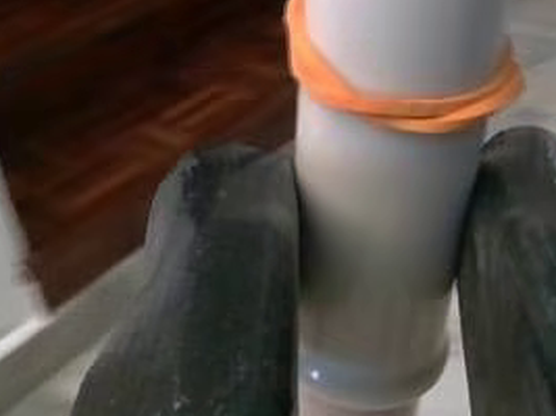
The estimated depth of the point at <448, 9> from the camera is 0.070 m.
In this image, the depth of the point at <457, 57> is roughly 0.073 m.
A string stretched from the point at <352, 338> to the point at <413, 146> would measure 0.029 m.
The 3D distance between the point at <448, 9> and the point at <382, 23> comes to 0.006 m.
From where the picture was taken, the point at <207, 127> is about 1.307 m away.
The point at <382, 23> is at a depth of 0.071 m.
